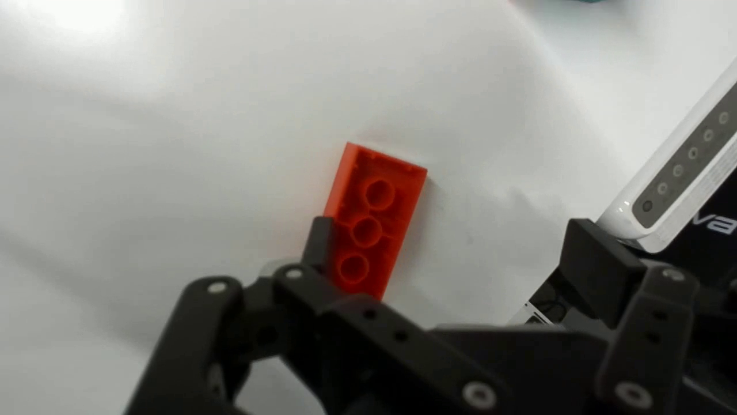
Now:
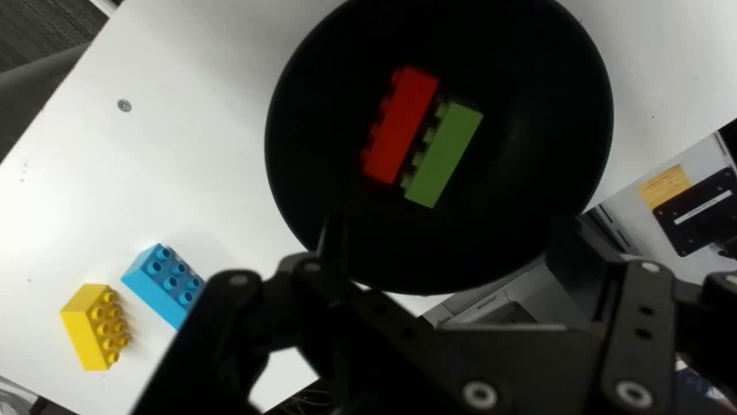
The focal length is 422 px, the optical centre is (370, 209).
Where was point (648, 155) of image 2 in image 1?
out of view
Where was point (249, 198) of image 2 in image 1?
out of view
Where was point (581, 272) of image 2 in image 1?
on the gripper
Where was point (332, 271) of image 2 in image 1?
on the gripper
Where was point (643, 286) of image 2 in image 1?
on the gripper
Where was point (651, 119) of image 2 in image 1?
out of view
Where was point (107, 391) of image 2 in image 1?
out of view
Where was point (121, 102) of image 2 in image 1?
out of view
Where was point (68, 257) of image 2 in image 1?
out of view
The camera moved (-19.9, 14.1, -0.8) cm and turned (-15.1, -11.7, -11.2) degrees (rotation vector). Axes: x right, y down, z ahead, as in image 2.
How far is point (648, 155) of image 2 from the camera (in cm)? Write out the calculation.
Same point in image 1: out of view, so can't triangulate
Depth ≈ 28.0 cm
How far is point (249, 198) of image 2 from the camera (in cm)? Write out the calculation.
Same point in image 1: out of view, so can't triangulate
Depth ≈ 29.5 cm
